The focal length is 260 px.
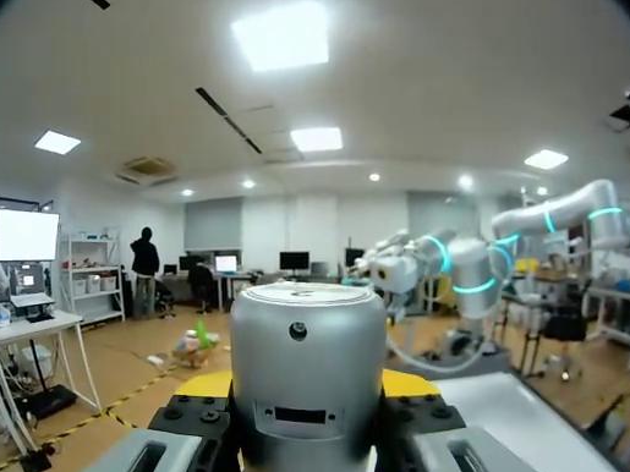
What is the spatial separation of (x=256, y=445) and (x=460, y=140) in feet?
12.240

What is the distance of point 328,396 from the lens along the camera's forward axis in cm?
6.5

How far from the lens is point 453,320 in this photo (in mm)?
3635

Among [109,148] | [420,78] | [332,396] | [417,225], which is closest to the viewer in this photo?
[332,396]

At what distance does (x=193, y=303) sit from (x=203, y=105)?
451.5 cm

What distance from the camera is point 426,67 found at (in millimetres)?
1718

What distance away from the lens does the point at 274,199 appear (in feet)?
17.765

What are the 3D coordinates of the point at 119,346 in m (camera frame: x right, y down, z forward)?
(-2.507, 1.341, 2.381)

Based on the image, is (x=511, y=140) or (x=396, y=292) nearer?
(x=396, y=292)

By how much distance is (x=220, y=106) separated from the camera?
90.73 inches

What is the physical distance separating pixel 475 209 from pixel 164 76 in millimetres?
5763

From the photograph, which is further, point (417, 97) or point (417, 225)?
point (417, 225)

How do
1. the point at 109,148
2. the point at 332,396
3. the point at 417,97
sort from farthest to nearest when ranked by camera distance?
the point at 109,148
the point at 417,97
the point at 332,396

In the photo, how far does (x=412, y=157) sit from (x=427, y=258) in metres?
3.611

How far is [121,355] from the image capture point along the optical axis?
2149 millimetres

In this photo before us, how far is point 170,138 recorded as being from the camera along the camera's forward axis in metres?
2.754

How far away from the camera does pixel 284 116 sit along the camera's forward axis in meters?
2.649

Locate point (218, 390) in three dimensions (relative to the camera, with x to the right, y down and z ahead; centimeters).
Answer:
(-3.6, 5.6, 7.8)

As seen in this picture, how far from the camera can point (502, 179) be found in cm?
381.8

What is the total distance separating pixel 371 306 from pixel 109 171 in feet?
15.895

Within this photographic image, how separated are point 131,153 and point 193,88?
5.783 ft

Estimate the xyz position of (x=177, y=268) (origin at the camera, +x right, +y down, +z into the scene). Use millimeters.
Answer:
(-3207, 703, 5444)
